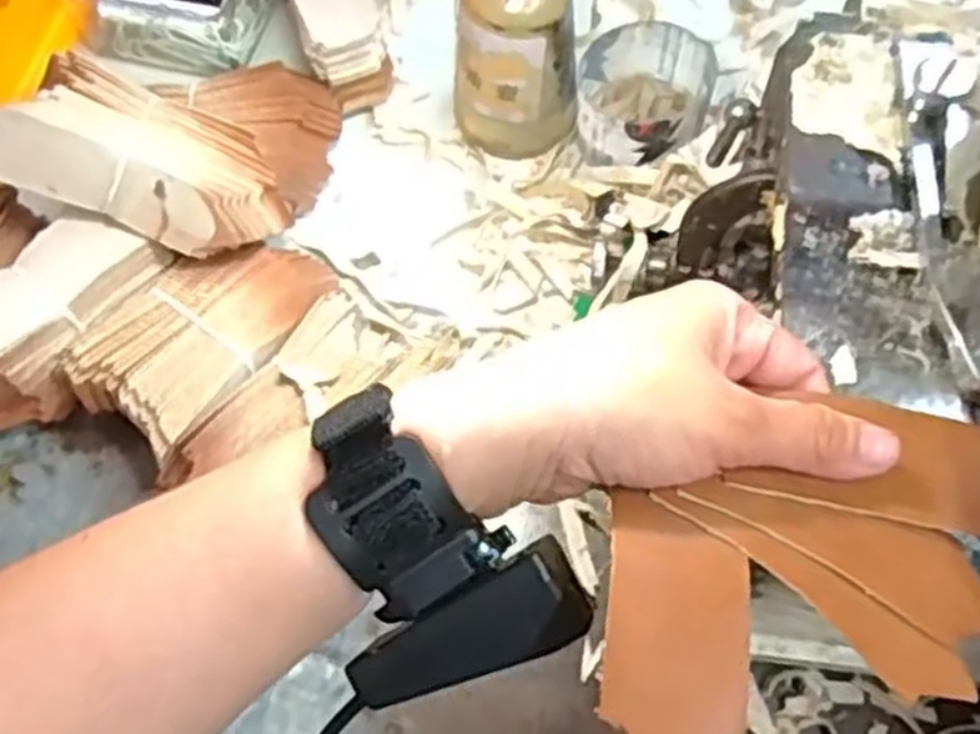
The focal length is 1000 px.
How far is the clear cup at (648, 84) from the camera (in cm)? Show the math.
Endpoints: (648, 20), (648, 162)
Real size ~ 7.5 cm
Size in the image = 162 - 20 = 142 px
Depth = focal length * real size / size in the image = 1000 * 7.5 / 142 = 52.8 cm
